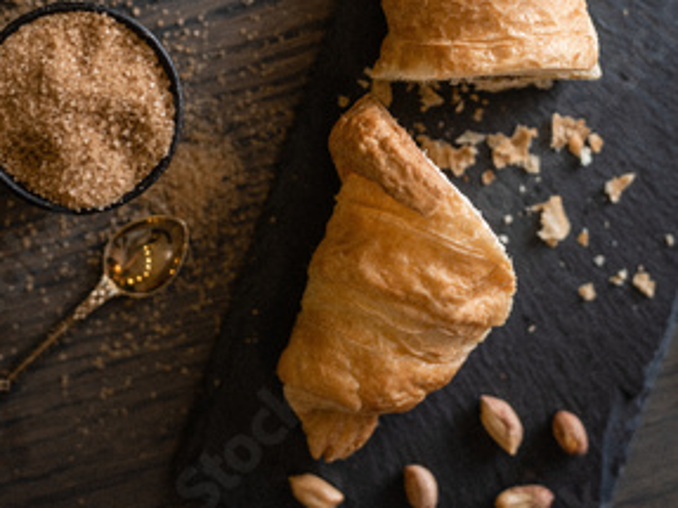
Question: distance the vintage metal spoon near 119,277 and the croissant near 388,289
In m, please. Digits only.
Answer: 0.073

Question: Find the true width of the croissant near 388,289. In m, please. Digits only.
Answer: 0.049

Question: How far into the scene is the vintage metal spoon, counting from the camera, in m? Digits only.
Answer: 0.409

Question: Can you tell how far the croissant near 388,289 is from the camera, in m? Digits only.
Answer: 0.384

